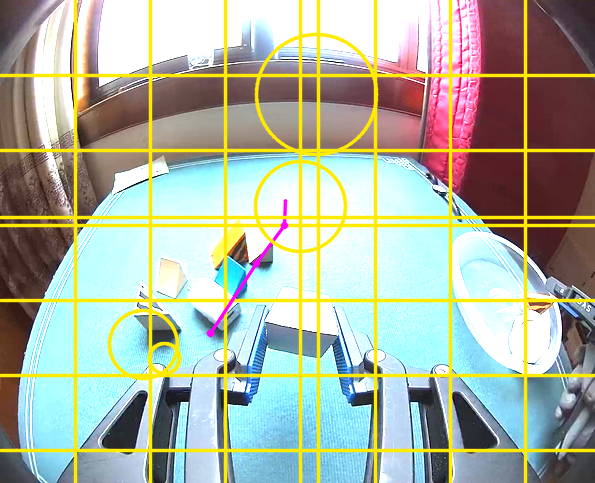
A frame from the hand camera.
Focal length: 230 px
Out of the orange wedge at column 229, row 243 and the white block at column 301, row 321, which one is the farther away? The orange wedge.
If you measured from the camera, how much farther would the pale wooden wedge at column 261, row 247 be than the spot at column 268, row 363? Roughly 7.7 centimetres.
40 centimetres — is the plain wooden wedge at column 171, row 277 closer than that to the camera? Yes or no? Yes.
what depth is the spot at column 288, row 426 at Roughly 13.6 centimetres.
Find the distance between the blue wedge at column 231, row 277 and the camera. Roughly 21.8 centimetres.
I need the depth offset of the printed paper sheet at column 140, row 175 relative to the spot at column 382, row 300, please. Roughly 19.9 centimetres.
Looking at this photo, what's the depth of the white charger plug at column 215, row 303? Roughly 19.1 centimetres.
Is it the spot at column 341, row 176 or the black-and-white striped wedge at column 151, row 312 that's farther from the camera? The spot at column 341, row 176.
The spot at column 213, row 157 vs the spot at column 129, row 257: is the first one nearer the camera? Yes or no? No.
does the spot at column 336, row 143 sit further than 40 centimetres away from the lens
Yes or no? Yes.
